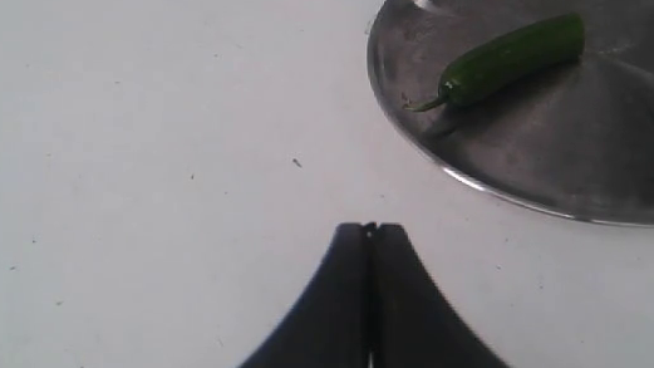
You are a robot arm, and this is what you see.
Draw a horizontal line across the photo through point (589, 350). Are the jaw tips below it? no
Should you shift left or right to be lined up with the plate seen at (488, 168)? right
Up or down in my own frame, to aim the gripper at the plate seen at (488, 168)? down
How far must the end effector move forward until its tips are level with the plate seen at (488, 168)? 6.8 inches
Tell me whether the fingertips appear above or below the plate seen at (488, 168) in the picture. below
